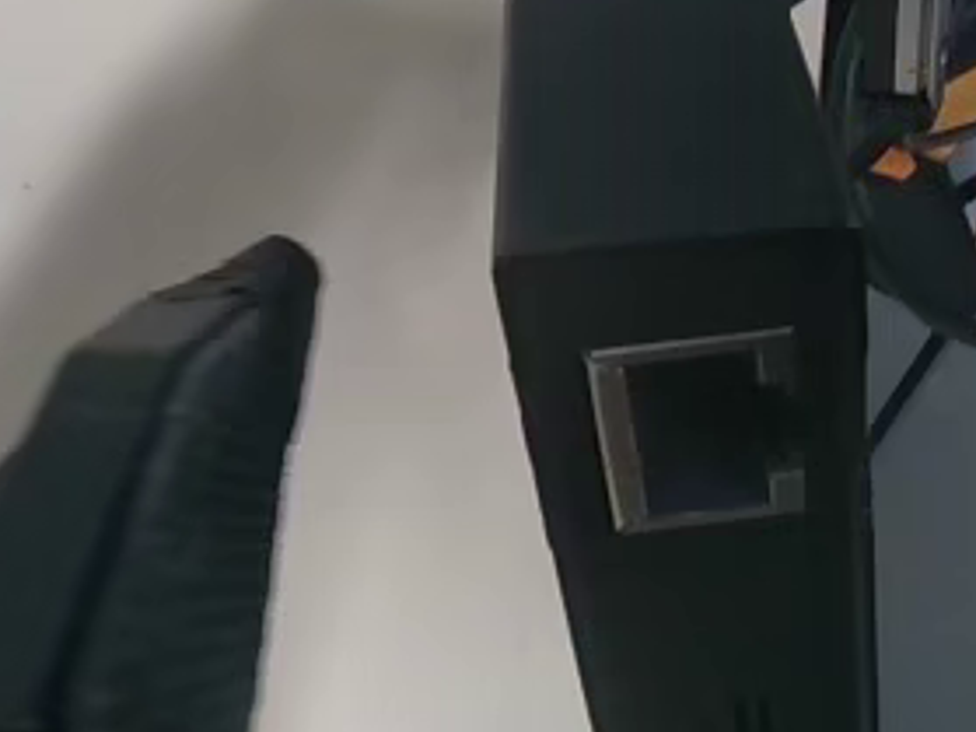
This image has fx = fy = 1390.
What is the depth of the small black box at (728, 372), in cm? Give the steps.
Actual size: about 2.0 cm
Edge pixels: (519, 396), (863, 358)
Size in the image = sqrt((863 - 519)^2 + (396 - 358)^2) = 346 px
Distance = focal length * actual size / size in the image = 1390 * 2.0 / 346 = 8.0 cm
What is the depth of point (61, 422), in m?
0.074
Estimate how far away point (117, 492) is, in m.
0.068
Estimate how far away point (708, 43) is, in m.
0.092
